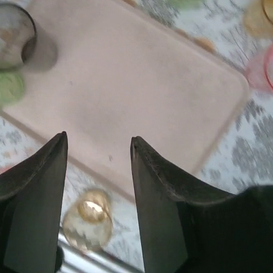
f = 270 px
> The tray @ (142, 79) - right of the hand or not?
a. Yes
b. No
a
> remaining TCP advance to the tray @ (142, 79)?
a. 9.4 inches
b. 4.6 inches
a
